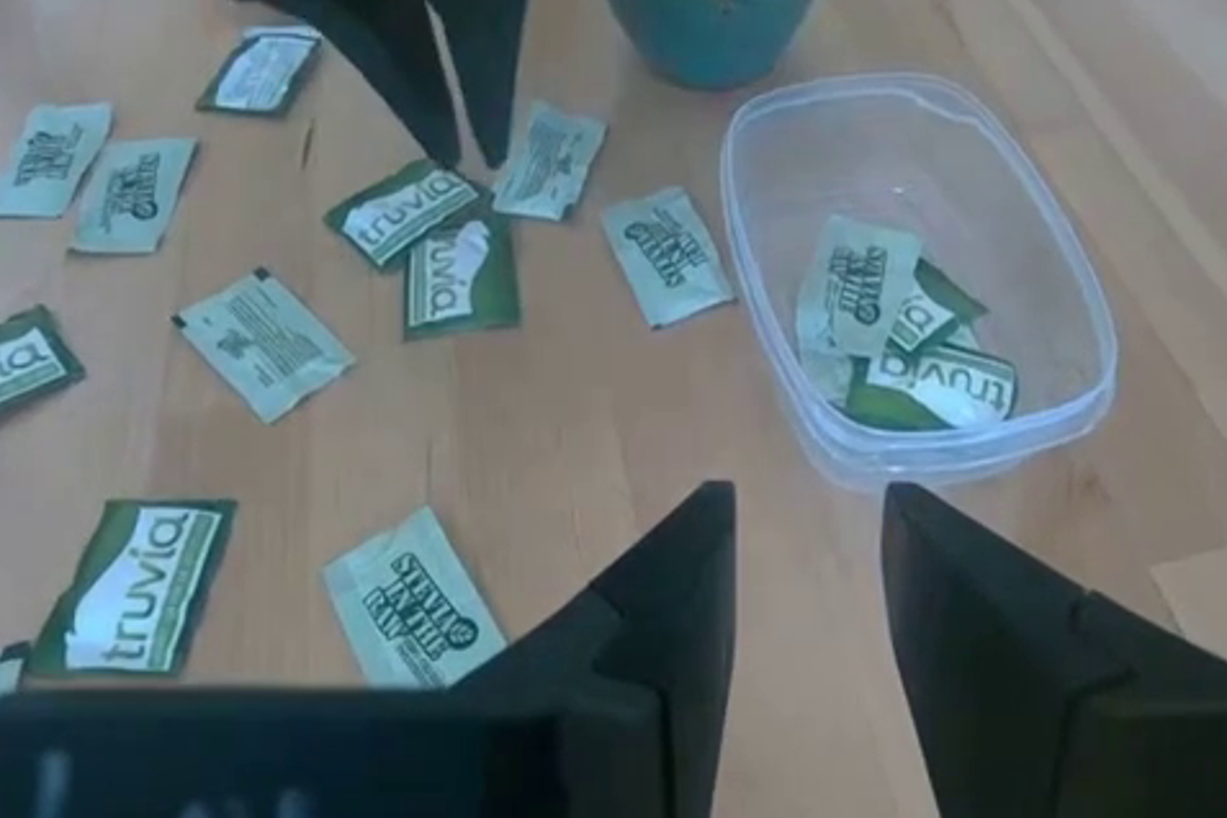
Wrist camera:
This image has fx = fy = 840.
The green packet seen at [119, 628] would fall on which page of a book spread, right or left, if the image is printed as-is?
left
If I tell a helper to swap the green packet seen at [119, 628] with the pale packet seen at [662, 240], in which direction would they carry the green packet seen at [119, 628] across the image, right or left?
right
